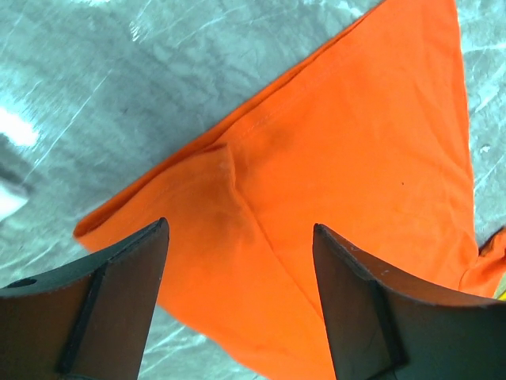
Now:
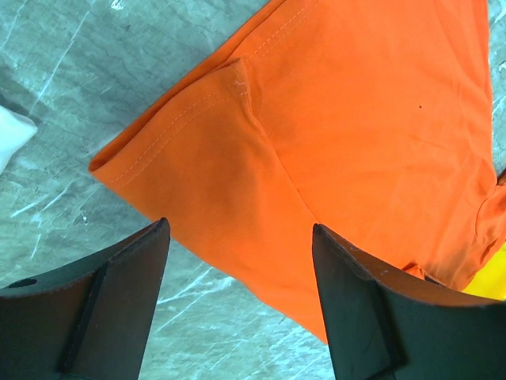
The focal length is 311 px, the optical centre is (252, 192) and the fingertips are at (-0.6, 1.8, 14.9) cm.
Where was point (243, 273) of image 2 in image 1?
[218, 331]
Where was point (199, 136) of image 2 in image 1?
[184, 206]
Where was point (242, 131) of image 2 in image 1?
[226, 203]
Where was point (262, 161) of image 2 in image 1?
[243, 231]
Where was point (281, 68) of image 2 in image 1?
[268, 148]
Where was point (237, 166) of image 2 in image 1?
[218, 235]
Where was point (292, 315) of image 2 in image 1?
[265, 374]
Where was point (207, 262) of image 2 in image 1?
[182, 321]
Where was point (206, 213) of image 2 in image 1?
[185, 275]
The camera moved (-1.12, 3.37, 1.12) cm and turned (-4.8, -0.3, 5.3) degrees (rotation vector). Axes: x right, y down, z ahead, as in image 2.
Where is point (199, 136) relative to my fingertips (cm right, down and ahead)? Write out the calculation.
Match in image 1: (184, 206)
Lens distortion: small
Without the rotation = (184, 206) rotated by (4.8, 0.3, -5.3) degrees = (186, 186)
Shift in y = 186 - 136 = 50 px
Pixels from centre = 186 - 192 = -6 px
Depth = (focal length * move down - pixels from centre * move ahead) / shift = (311 * 3.37 - (-6) * 1.12) / 50 = (1048.07 - (-6.72)) / 50 = 1054.79 / 50 = 21.1 cm
Right of the camera = (x - centre x) * depth / focal length = (199 - 252) * 21.1 / 311 = -3.6 cm
Down from the camera = (y - centre y) * depth / focal length = (136 - 192) * 21.1 / 311 = -3.8 cm
From the fingertips = (right, down, depth) - fingertips = (-3.6, -3.8, 21.1) - (-0.6, 1.8, 14.9) = (-3.0, -5.6, 6.2) cm
Would the fingertips close on that exact spot? no
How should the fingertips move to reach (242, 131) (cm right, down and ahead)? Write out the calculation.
Match in image 1: (226, 203)
Lens distortion: small
Without the rotation = (226, 203) rotated by (4.8, 0.3, -5.3) degrees = (228, 179)
Shift in y = 179 - 131 = 48 px
Pixels from centre = 179 - 192 = -13 px
Depth = (focal length * move down - pixels from centre * move ahead) / shift = (311 * 3.37 - (-13) * 1.12) / 48 = (1048.07 - (-14.56)) / 48 = 1062.63 / 48 = 22.1 cm
Right of the camera = (x - centre x) * depth / focal length = (242 - 252) * 22.1 / 311 = -0.7 cm
Down from the camera = (y - centre y) * depth / focal length = (131 - 192) * 22.1 / 311 = -4.3 cm
From the fingertips = (right, down, depth) - fingertips = (-0.7, -4.3, 22.1) - (-0.6, 1.8, 14.9) = (-0.1, -6.1, 7.2) cm
Would the fingertips close on that exact spot? no
